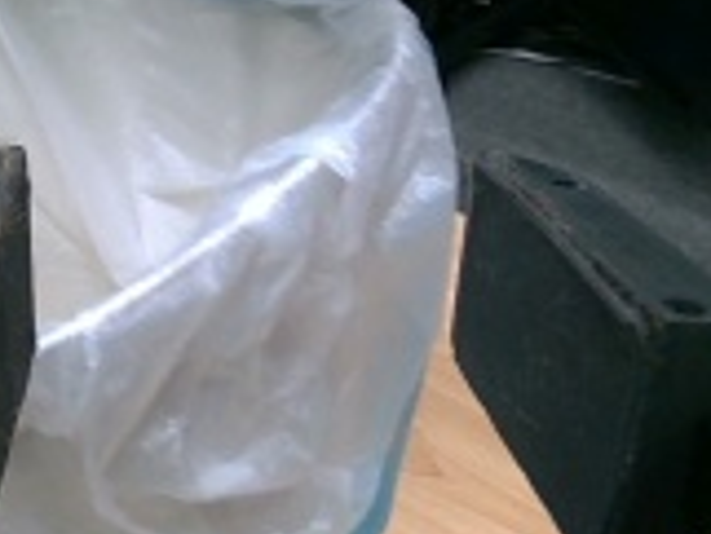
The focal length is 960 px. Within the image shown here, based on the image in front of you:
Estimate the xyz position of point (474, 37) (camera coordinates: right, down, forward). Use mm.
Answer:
(224, -449, 1915)

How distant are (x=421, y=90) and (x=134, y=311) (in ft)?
0.317

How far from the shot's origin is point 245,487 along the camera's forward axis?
0.195 metres

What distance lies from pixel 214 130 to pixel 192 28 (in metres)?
0.034

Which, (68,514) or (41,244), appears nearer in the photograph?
(68,514)

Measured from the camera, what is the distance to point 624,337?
0.080 meters

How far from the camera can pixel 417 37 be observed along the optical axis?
0.741 ft

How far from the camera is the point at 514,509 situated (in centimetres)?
42.6

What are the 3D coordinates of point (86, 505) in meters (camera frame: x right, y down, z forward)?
(-0.045, 0.040, 0.159)

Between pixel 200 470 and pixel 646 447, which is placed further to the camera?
pixel 200 470

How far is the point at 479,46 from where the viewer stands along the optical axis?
1.972 metres

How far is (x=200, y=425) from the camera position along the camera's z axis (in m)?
0.178

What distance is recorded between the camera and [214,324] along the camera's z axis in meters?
0.165

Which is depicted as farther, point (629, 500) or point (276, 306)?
point (276, 306)

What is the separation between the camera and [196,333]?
0.161 meters

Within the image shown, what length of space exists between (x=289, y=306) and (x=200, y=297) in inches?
1.04

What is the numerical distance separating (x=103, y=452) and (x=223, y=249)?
0.128 ft

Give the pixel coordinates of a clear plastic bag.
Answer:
(121,214)
